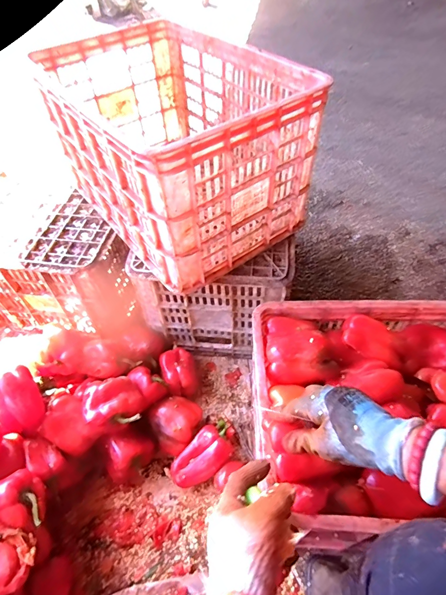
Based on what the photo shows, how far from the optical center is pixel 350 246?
1.180 m

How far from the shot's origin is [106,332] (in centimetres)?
89.1

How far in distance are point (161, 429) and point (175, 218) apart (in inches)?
17.53

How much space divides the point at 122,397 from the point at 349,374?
1.386 ft

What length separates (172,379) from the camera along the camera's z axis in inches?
32.25

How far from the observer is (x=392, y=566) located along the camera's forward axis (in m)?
0.278

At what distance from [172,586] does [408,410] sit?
19.64 inches

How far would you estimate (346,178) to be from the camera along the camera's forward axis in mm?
1452

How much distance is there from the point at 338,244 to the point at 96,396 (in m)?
0.882

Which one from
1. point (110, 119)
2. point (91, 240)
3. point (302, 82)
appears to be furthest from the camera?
point (110, 119)

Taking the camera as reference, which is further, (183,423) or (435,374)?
(183,423)

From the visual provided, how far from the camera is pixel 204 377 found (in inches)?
35.25

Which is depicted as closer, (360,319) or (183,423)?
(360,319)

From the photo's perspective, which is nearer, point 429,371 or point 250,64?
point 429,371

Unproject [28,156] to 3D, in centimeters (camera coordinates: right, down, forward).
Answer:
(-58.0, -42.2, 107.1)

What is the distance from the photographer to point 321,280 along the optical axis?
1084 millimetres

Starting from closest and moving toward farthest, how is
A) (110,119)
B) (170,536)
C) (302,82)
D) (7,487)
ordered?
(7,487) → (302,82) → (170,536) → (110,119)

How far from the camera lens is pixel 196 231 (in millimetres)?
584

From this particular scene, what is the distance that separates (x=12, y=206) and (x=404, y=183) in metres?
1.355

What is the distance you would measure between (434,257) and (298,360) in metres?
0.822

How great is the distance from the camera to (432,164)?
59.32 inches

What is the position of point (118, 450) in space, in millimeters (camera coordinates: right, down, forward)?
(-205, 301, 706)

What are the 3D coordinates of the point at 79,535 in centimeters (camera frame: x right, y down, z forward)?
(-27.9, 46.3, 69.9)
